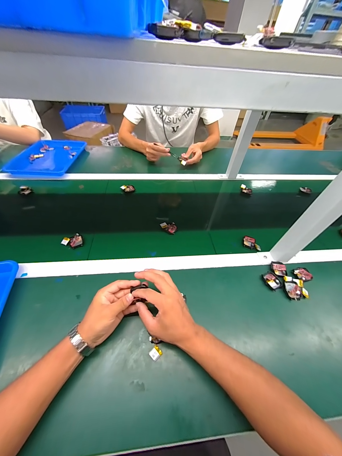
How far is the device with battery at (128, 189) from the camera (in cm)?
68.3
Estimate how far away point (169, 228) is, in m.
0.550
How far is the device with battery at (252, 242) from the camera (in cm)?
53.8
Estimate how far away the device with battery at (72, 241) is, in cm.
49.5
